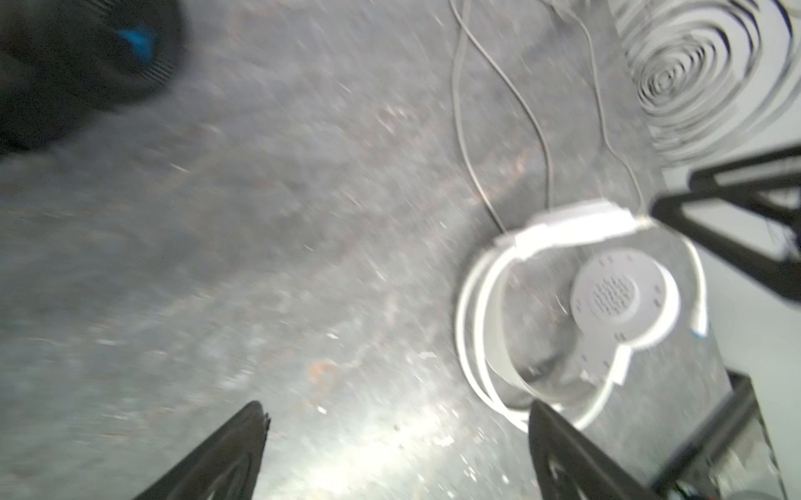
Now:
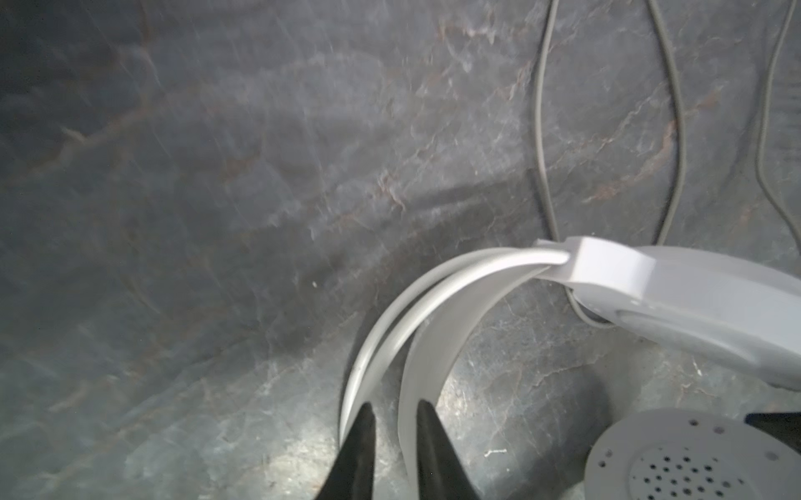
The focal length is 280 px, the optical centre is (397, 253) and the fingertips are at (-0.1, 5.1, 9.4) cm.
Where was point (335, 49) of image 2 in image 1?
[315, 123]
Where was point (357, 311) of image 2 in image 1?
[333, 263]
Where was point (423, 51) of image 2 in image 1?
[365, 122]
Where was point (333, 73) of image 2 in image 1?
[315, 135]
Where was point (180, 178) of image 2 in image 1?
[235, 190]
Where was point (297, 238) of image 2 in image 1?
[297, 222]
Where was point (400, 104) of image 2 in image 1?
[353, 150]
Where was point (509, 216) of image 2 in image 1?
[424, 210]
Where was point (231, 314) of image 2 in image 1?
[261, 264]
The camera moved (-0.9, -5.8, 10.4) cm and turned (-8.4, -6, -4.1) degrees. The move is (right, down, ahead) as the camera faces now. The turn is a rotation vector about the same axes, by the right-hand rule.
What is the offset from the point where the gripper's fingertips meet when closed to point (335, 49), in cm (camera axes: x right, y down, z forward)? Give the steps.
Match in image 1: (315, 123)
Lens distortion: small, but non-square pixels can throw off triangulation
Depth ≈ 13.9 cm
Right of the camera ≈ -3.1 cm
Down from the camera ≈ -9.5 cm
From the fingertips = (right, down, depth) − fingertips = (-3.1, -9.5, 13.9) − (-0.1, 5.1, 9.4) = (-3.0, -14.6, 4.5) cm
Between the fingers? no
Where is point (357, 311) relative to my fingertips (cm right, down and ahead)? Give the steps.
Match in image 1: (333, 263)
Lens distortion: small
Without the rotation = (333, 263) rotated by (8.4, 6, 4.1) degrees = (364, 218)
Shift in y = 218 − 311 = -93 px
Pixels from centre = 218 − 253 = -35 px
Depth = (focal length × move down − pixels from centre × move ahead) / shift = (280 × (-5.8) − (-35) × 10.4) / (-93) = (-1624 − (-364)) / (-93) = -1260 / (-93) = 13.5 cm
Right of the camera ≈ -1.9 cm
Down from the camera ≈ 2.6 cm
From the fingertips = (right, down, depth) − fingertips = (-1.9, 2.6, 13.5) − (-0.1, 5.1, 9.4) = (-1.8, -2.5, 4.1) cm
Between the fingers? no
